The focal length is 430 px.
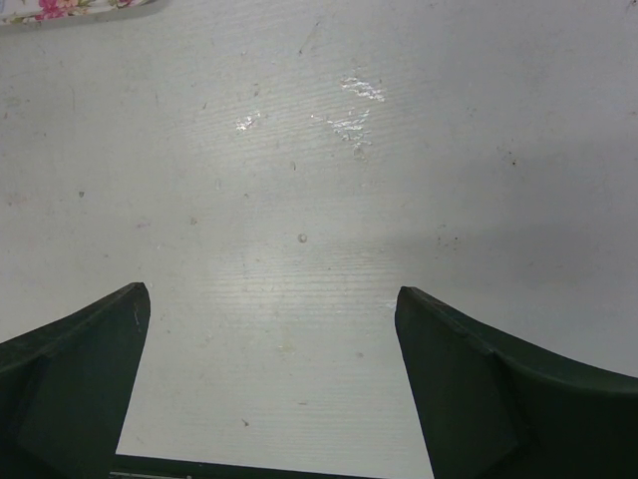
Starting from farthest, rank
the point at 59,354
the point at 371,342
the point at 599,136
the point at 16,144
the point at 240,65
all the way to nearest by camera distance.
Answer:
the point at 16,144, the point at 371,342, the point at 240,65, the point at 599,136, the point at 59,354

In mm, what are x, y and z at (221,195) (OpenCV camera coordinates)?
(-66, -30, 288)

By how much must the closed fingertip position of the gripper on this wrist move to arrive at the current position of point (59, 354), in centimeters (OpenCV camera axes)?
(-3.6, 0.5, -6.5)

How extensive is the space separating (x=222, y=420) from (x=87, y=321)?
25.6 cm

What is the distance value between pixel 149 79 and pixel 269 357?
20.9cm

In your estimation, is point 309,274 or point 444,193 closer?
point 444,193

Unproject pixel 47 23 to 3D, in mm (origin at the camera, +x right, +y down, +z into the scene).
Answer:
(-192, -153, 287)

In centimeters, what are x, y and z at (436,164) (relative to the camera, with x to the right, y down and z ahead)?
(6.7, -4.4, 25.8)

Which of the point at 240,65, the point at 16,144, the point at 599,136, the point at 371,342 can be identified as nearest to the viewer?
the point at 599,136

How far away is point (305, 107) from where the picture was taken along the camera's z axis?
0.872 ft

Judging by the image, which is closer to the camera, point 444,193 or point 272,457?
point 444,193

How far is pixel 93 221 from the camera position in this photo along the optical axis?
31.2 centimetres

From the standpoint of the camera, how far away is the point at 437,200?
262mm

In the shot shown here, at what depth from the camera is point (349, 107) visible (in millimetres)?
261

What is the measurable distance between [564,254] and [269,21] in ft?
0.719

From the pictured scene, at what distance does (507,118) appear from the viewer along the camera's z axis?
0.247 m

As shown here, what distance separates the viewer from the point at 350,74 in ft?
0.843

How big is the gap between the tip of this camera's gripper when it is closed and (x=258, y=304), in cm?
15.5

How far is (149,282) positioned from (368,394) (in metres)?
0.176

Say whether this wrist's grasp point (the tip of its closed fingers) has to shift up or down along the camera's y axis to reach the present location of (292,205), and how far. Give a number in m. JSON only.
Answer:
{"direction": "up", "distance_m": 0.040}

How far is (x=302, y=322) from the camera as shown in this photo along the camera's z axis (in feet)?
0.969

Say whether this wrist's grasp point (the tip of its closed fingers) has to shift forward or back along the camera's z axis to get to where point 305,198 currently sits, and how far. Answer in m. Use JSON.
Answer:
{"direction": "forward", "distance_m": 0.129}

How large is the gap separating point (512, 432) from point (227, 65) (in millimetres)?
256

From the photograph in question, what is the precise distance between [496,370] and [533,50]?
0.214 metres

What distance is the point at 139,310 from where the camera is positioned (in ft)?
0.437

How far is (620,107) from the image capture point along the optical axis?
23.6 cm

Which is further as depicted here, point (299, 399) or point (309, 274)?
point (299, 399)
